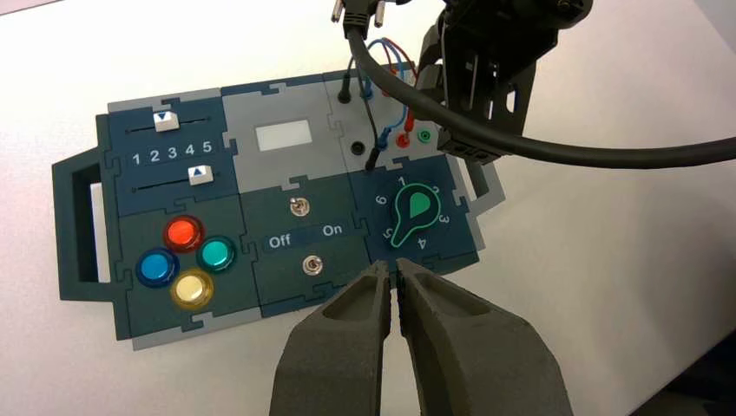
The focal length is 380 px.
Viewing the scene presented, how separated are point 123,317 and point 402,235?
0.764 ft

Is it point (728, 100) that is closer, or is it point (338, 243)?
point (338, 243)

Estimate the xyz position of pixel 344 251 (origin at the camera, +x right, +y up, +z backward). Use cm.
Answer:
(-2.0, -3.7, -33.3)

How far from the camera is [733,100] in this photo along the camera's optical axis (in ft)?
1.80

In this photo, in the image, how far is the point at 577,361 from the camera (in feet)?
1.39

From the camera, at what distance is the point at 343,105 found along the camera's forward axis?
14.62 inches

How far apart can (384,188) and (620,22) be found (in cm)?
49.9

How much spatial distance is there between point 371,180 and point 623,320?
0.35m

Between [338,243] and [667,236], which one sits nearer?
[338,243]

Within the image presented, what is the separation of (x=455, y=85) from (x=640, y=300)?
412 millimetres

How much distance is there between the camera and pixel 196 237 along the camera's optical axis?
0.31 meters

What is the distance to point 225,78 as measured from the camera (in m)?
0.44

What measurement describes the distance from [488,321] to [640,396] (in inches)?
18.77

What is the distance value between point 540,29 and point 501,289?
308mm

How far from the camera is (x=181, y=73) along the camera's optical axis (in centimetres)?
43.9

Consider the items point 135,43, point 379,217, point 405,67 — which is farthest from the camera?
point 135,43

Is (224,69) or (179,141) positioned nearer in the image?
(179,141)

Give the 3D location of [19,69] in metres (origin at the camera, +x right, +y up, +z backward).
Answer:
(-0.386, 0.156, -0.414)

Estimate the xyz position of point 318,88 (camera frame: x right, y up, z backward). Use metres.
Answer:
(-0.048, 0.121, -0.372)

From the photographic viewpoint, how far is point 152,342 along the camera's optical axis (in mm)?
294

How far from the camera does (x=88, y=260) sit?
307 mm

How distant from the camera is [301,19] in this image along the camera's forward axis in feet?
1.59

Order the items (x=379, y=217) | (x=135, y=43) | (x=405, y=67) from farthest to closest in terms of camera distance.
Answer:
(x=135, y=43)
(x=405, y=67)
(x=379, y=217)
